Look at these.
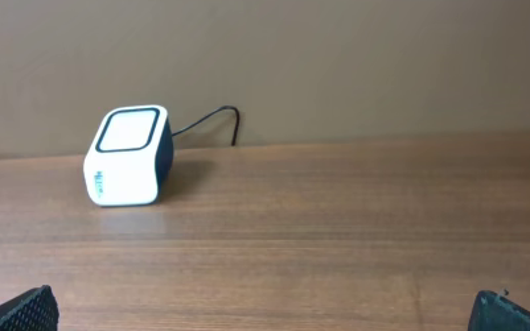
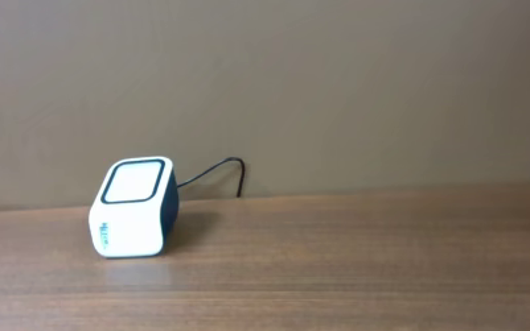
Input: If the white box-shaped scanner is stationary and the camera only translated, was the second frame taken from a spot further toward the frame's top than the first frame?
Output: yes
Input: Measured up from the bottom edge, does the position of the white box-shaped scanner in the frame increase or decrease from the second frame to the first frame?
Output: increase
